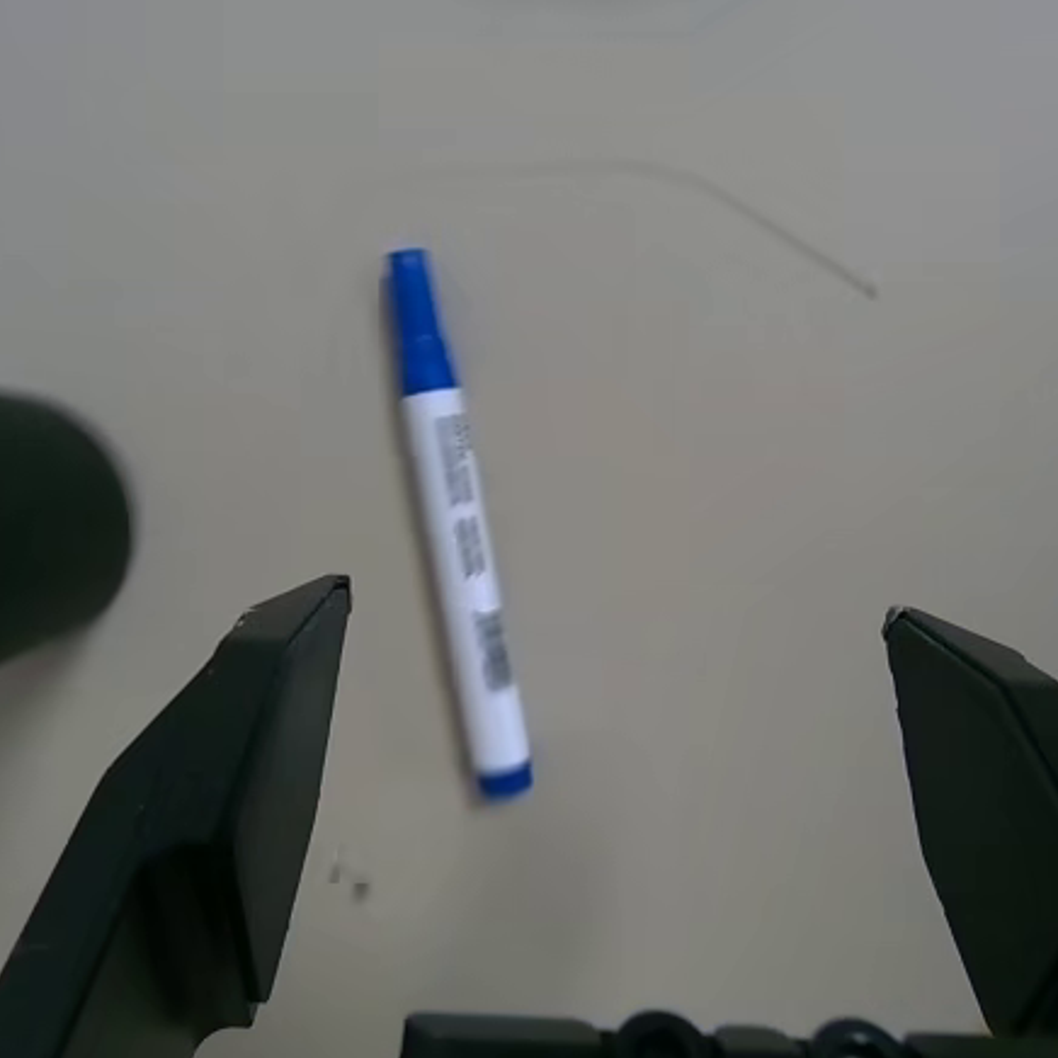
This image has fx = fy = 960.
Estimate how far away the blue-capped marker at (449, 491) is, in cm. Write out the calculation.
True span ~ 13.3 cm
Edge pixels: (405, 250), (505, 796)
Span in the image = sqrt((505 - 405)**2 + (796 - 250)**2) = 555 px
Depth = focal length * true span / span in the image = 960 * 13.3 / 555 = 23.0 cm
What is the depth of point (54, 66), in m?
0.224
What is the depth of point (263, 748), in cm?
8.8
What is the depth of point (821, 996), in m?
0.253
